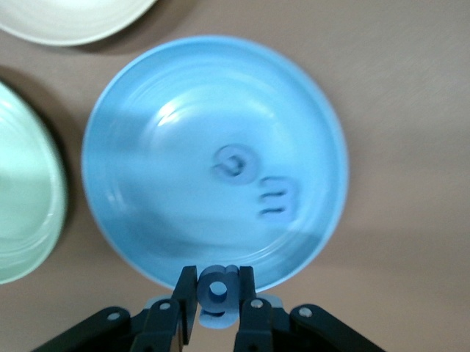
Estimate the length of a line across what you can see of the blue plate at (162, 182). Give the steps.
True size ~ 20.2 cm
Edge pixels: (81, 157), (348, 169)
Size in pixels = sqrt((348 - 81)**2 + (169 - 157)**2) = 267 px
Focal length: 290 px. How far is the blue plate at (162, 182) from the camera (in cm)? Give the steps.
Depth = focal length * true size / size in pixels = 290 * 20.2 / 267 = 21.9 cm
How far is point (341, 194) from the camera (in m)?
0.209
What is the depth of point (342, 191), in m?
0.208
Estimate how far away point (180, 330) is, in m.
0.115
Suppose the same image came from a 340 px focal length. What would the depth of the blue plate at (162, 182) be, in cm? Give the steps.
Depth = focal length * true size / size in pixels = 340 * 20.2 / 267 = 25.7 cm
